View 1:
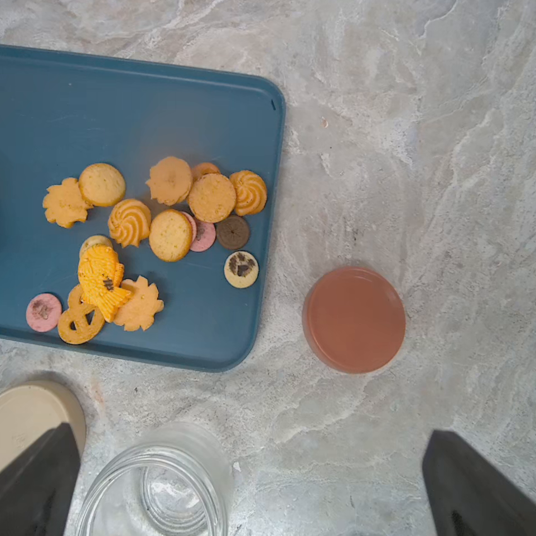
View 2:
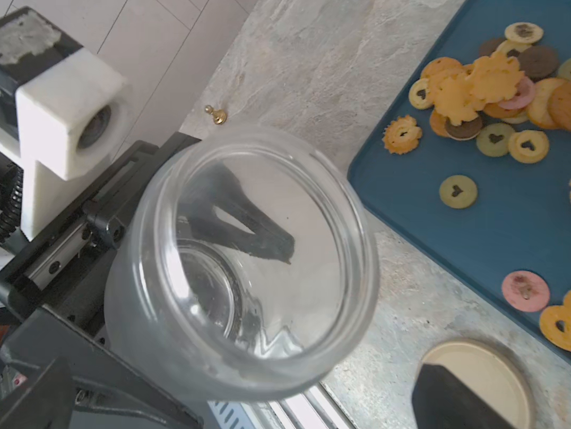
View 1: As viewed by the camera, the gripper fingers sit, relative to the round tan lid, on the right.
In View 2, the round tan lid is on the right.
